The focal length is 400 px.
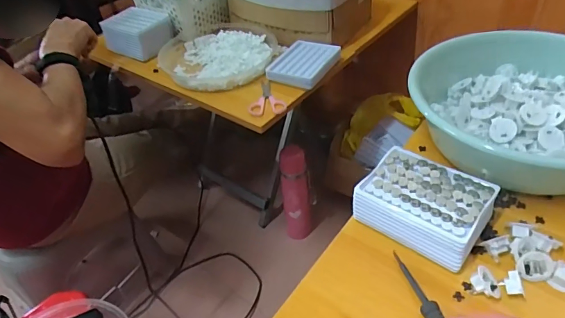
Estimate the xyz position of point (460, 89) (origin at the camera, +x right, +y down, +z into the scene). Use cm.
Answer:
(25.7, -10.1, 57.8)

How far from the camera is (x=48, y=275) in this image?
2.358 ft

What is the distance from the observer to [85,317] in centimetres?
61.0

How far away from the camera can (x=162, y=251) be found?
99.0 centimetres

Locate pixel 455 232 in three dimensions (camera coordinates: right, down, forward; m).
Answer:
(0.174, 0.074, 0.403)

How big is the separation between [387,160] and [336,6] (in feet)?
1.142

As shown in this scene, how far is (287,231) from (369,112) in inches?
15.07

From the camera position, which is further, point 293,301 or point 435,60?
point 435,60

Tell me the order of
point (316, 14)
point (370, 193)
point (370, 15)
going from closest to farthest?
point (370, 193)
point (316, 14)
point (370, 15)

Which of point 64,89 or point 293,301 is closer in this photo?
point 293,301

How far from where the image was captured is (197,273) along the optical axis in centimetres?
99.7

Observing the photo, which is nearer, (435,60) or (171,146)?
(435,60)

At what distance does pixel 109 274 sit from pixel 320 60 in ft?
2.240

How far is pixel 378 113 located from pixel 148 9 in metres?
0.605

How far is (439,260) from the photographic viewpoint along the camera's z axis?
0.415 m

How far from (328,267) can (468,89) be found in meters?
0.337

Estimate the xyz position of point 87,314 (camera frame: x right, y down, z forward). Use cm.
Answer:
(-30.1, 24.1, 62.0)

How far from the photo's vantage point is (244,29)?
2.603ft

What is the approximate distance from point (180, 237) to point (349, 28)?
0.650m

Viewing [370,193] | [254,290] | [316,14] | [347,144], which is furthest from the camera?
[347,144]

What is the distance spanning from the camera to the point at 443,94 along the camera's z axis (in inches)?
23.42

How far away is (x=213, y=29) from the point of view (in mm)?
824

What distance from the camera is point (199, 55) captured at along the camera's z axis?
76.4 cm
